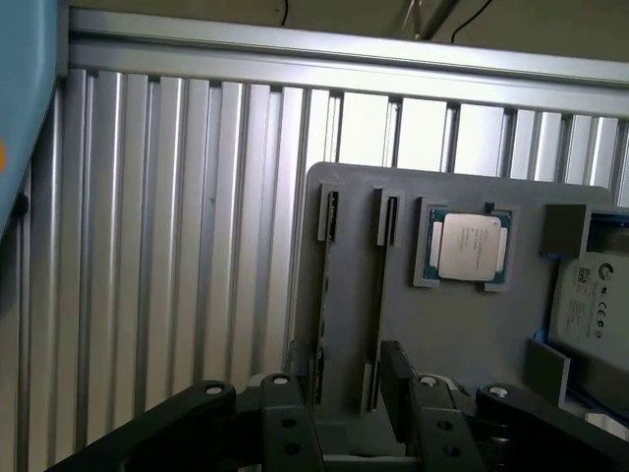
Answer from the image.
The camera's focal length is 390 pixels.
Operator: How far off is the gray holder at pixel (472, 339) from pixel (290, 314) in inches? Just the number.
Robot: 5.0
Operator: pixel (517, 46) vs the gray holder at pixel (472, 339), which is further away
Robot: pixel (517, 46)
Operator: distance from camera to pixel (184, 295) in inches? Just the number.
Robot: 10.4
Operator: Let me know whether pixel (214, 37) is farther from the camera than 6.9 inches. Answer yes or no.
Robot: Yes.
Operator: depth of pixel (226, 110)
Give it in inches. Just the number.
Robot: 10.1
